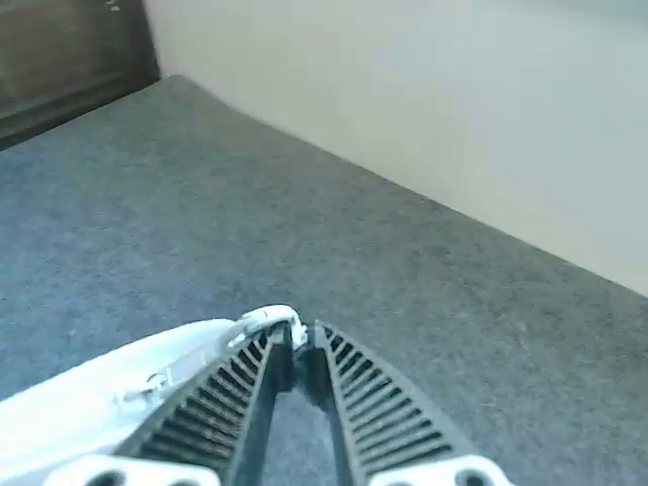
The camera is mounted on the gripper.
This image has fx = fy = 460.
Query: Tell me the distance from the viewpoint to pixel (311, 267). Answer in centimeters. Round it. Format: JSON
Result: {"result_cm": 49}
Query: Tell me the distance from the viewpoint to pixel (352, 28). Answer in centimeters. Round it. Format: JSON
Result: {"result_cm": 54}
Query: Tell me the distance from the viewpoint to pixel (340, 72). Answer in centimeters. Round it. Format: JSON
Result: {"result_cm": 58}
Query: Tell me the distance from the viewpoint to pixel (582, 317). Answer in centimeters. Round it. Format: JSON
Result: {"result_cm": 45}
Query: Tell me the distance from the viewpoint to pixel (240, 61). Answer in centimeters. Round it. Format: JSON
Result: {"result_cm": 69}
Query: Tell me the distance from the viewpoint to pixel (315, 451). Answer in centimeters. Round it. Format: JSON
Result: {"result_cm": 35}
